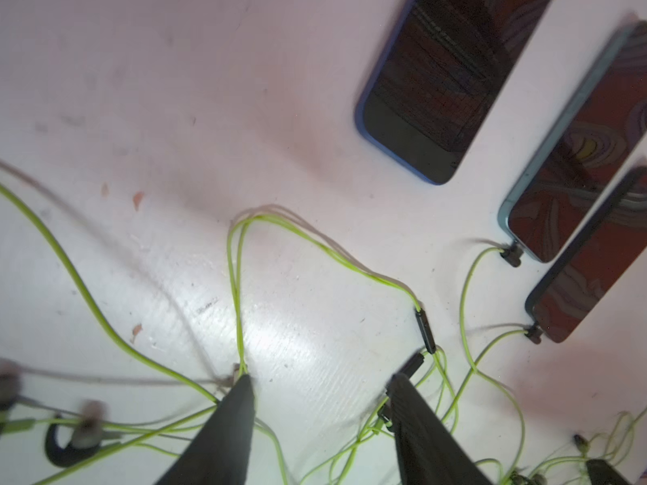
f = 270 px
Operator: what is distance of the black phone at [620, 229] to the camera
Robot: 229 mm.
Operator: By how much, and which way, is the black phone at [620, 229] off to the side of the gripper?
Robot: 254 mm to the right.
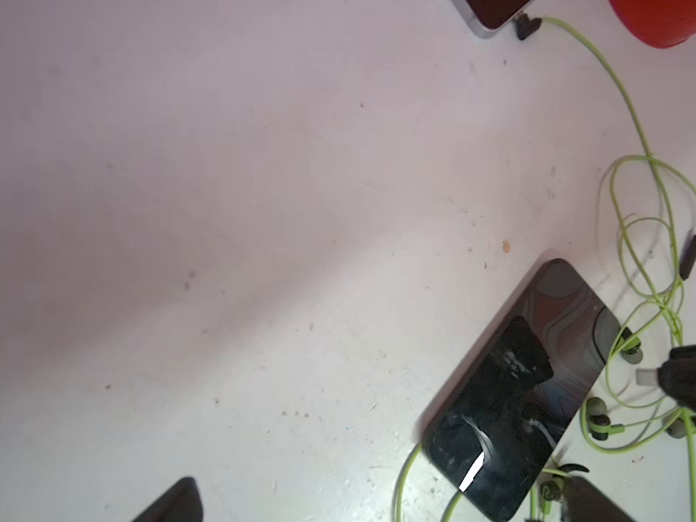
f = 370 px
Operator: what is distance of the phone at [498, 426] to the camera
Robot: 221 mm.
Operator: By how much, and which way, is the phone at [498, 426] off to the side of the gripper?
Robot: 70 mm to the right.
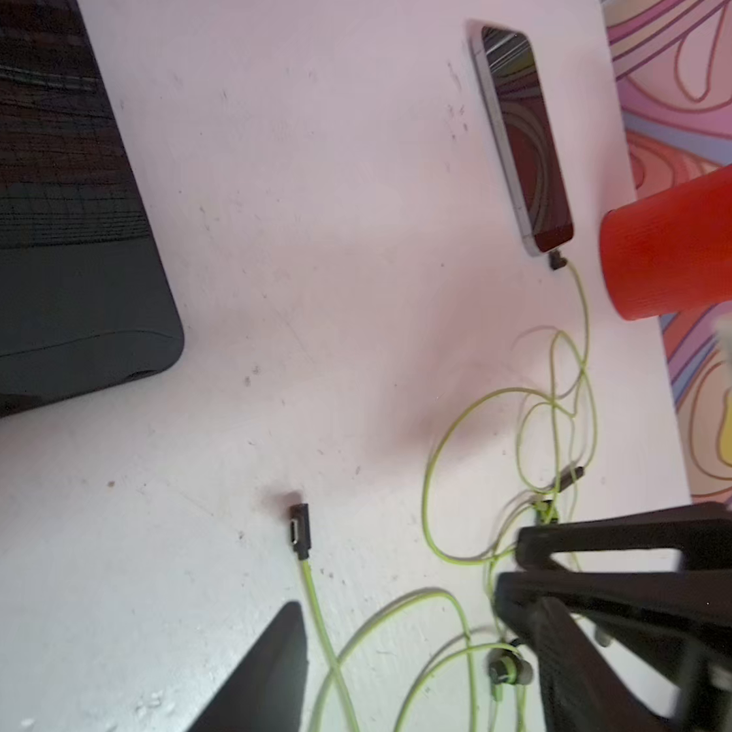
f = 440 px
Operator: what is distance of the phone at [503, 53] to the camera
Robot: 309 mm.
Operator: By how much, and which way, is the phone at [503, 53] off to the side of the gripper?
Robot: 58 mm to the right.
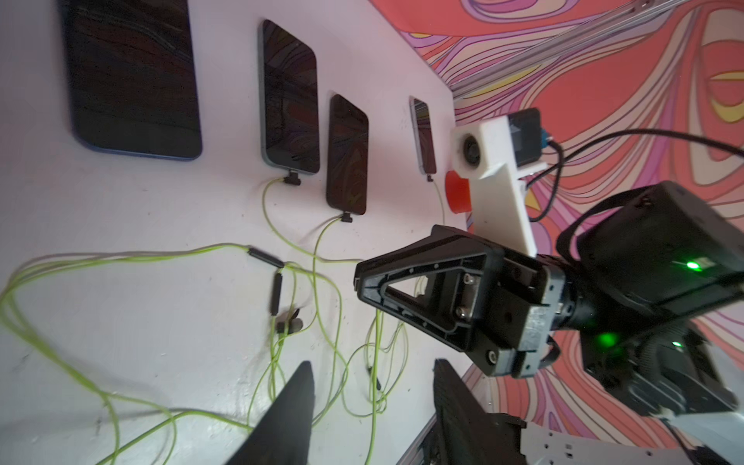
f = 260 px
Operator: what is distance of the black phone at [345, 183] to the camera
Robot: 346 mm.
Operator: By how much, and which way, is the black phone at [345, 183] off to the side of the gripper?
Robot: 37 mm to the left.
